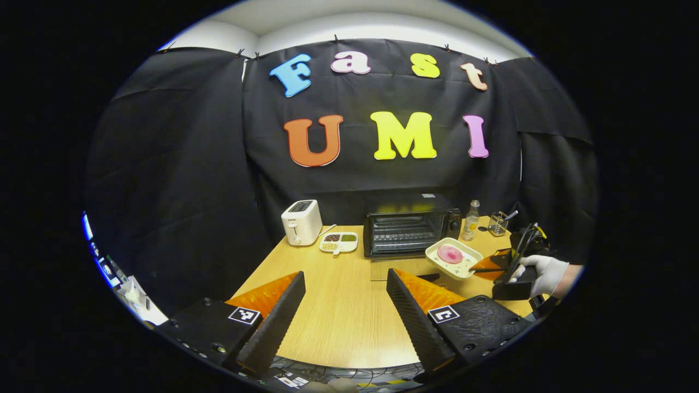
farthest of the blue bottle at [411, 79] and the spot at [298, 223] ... not visible
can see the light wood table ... yes
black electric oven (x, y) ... [409, 224]
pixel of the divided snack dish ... [339, 242]
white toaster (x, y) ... [301, 221]
